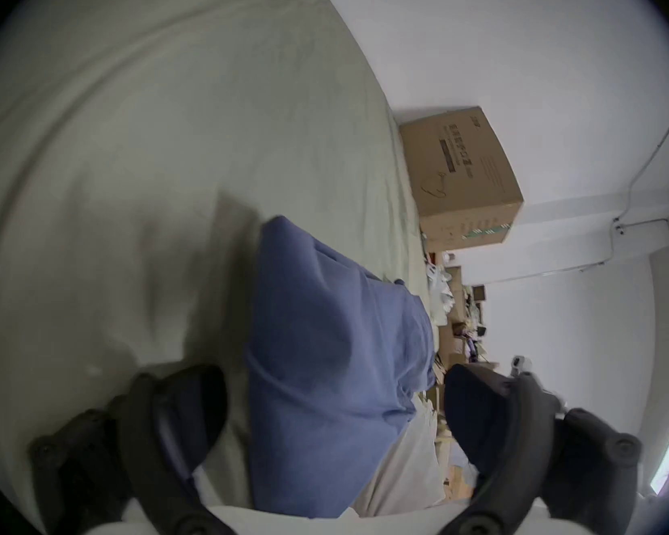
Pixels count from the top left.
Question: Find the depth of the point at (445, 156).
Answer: 0.930 m

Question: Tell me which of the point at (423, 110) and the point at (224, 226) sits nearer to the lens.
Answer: The point at (224, 226)

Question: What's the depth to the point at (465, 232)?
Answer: 1.042 m

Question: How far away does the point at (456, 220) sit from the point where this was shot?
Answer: 0.936 m

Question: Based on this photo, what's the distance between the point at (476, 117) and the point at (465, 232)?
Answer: 0.630 m

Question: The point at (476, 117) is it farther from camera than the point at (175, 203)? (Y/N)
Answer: Y

